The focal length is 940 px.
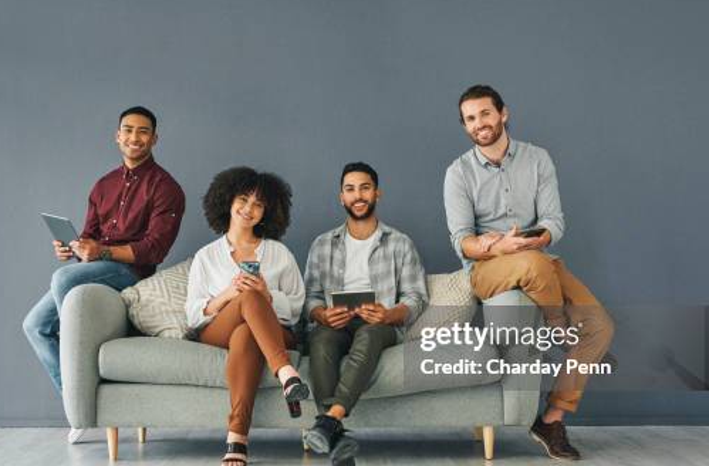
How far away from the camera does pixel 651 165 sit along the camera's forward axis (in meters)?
4.46

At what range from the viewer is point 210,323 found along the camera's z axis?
11.6 feet

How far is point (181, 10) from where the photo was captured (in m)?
4.46

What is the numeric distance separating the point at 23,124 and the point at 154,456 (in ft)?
5.88

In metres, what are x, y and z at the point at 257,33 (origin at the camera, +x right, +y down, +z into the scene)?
(-0.46, -0.94, 4.46)

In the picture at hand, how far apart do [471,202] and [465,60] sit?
35.8 inches

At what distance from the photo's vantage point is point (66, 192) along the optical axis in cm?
440

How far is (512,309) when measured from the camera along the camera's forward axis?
3479 mm

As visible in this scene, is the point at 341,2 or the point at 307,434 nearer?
the point at 307,434

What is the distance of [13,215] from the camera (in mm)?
4377

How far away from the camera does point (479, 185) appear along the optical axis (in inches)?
153

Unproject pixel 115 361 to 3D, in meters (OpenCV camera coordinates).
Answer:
(-0.87, 0.47, 3.43)

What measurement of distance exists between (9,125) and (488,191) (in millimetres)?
2252

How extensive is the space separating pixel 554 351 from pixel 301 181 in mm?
1440

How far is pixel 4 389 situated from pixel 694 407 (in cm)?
319

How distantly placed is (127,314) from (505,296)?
147cm

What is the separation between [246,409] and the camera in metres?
3.30

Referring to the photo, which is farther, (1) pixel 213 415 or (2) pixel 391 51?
(2) pixel 391 51

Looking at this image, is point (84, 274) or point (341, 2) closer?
point (84, 274)

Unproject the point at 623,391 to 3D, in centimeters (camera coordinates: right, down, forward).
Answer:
(124, 73, 439)

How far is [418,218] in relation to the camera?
443cm
